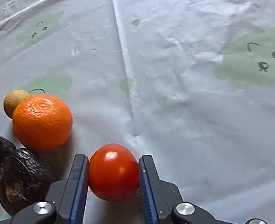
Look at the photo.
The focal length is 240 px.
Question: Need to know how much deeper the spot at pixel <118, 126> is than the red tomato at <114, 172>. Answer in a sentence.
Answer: It's 4.3 centimeters deeper.

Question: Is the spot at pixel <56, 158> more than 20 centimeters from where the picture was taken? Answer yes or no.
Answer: no

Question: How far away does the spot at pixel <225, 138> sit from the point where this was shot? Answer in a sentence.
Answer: It's roughly 12.7 centimeters from the lens.

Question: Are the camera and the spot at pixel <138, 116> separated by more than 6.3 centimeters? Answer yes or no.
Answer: yes

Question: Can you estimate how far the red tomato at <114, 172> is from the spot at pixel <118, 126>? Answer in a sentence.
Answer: I'd say 4.7 centimeters.

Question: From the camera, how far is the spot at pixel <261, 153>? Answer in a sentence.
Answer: The depth is 11.6 centimeters.

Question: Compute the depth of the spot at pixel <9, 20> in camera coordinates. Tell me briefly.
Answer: Maybe 28.1 centimeters.

